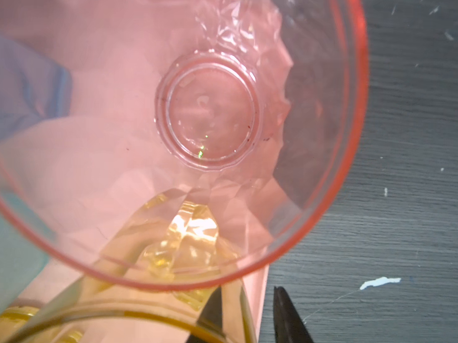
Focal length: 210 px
lateral move to align with the short pink faceted tumbler at (164, 112): 0.051 meters to the left
the short pink faceted tumbler at (164, 112) camera depth: 0.127 meters
Cam view up-or-down from the gripper axis for the short pink faceted tumbler at (164, 112): up
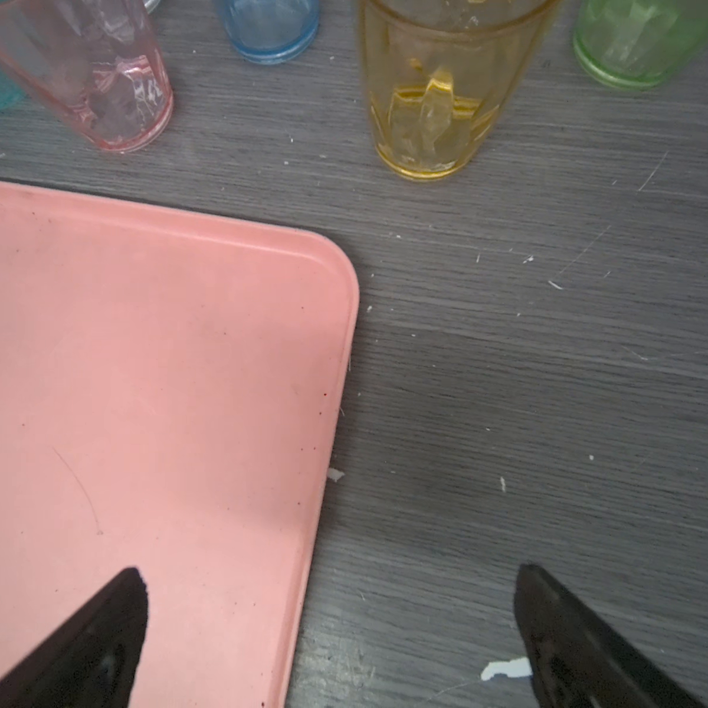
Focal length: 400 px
lateral move to align with the short pink faceted tumbler at (78, 50): 0.116 meters to the left
the salmon-pink tray at (67, 384) camera depth: 0.211 meters
Cam view up-or-down from the gripper axis for the short pink faceted tumbler at (78, 50): up
